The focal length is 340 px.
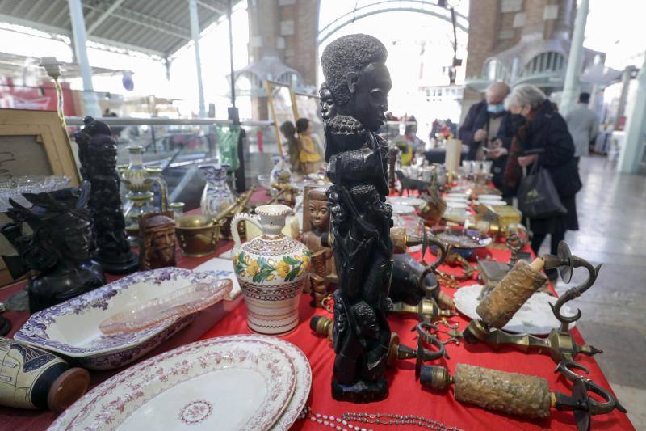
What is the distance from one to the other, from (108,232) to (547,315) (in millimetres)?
1520

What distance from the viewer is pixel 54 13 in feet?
31.1

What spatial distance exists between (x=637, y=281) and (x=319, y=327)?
339cm

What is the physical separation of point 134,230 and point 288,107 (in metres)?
1.75

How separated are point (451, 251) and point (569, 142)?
1738 millimetres

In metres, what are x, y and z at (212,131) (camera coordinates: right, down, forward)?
(-1.05, -0.80, 3.22)

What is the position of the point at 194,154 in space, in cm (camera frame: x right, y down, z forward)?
(-122, -57, 320)

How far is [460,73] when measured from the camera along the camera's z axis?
400 inches

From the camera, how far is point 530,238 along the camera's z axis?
2.64 meters

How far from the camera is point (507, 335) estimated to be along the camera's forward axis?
0.88 m

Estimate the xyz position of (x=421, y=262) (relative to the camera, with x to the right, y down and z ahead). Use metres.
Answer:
(0.37, 0.17, 1.26)

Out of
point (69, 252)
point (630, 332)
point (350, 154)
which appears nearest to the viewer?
point (350, 154)

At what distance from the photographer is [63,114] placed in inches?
51.7

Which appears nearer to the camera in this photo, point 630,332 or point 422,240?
point 422,240

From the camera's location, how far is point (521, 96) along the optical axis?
2.56 m

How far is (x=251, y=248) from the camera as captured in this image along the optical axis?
915 mm

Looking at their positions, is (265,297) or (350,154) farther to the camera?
(265,297)

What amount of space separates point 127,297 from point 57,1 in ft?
40.8

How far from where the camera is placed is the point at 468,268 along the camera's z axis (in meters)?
1.31

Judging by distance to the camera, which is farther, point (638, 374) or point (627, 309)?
point (627, 309)

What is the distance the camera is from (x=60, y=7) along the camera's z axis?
9.53 metres

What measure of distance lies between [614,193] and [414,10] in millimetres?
9725

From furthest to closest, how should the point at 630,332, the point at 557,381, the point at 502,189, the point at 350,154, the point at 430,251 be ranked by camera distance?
the point at 502,189, the point at 630,332, the point at 430,251, the point at 557,381, the point at 350,154
